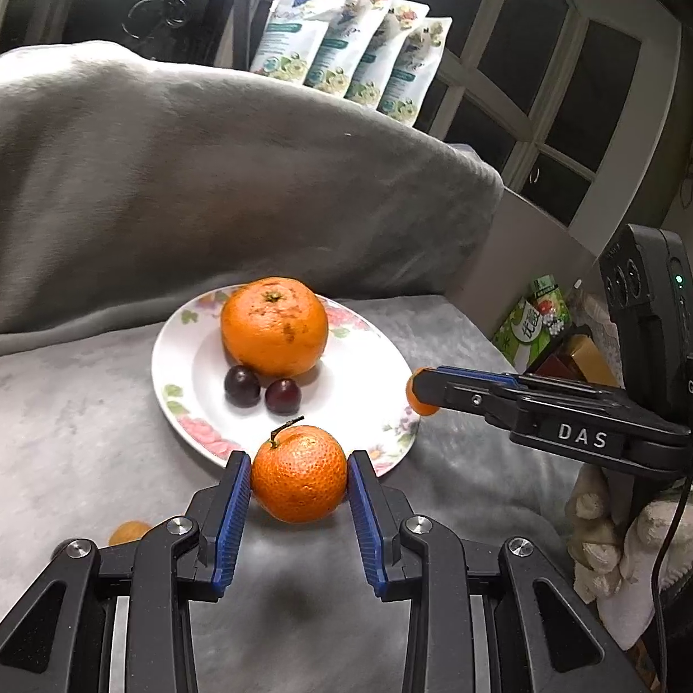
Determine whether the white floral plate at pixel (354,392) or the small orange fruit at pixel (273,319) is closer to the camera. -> the small orange fruit
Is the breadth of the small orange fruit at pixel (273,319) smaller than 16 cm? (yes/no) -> yes
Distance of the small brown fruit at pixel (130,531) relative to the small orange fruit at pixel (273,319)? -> 14.2 cm
